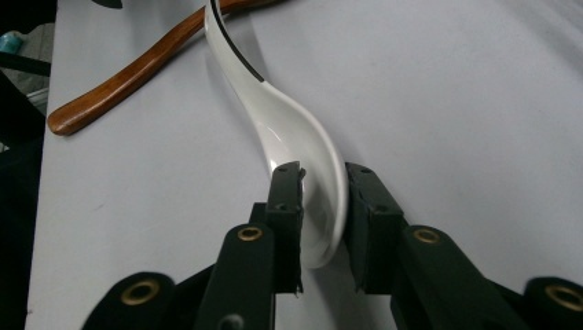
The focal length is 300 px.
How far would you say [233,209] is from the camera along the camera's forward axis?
120 millimetres

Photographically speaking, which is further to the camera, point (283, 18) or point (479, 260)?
point (283, 18)

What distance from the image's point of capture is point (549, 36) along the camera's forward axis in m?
0.128

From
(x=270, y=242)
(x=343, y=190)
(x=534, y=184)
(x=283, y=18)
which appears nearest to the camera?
(x=270, y=242)

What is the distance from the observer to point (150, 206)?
0.417 feet

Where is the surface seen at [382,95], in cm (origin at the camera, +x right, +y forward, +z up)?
(4.0, 13.0, 3.0)

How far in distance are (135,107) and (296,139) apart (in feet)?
0.331

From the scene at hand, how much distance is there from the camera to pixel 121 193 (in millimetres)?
133

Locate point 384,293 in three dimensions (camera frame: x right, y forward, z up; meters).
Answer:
(0.022, 0.071, -0.031)

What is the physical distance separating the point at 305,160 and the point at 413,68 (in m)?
0.075

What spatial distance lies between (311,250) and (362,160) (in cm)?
4.7

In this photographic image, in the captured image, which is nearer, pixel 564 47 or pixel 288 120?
pixel 288 120

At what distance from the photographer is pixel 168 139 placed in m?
0.141

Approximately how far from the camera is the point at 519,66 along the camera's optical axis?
124 millimetres

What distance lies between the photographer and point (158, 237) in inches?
4.74

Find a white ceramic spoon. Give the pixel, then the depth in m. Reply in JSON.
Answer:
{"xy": [296, 138], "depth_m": 0.099}

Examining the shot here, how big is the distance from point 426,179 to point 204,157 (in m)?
0.092

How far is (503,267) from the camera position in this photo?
9.5 centimetres
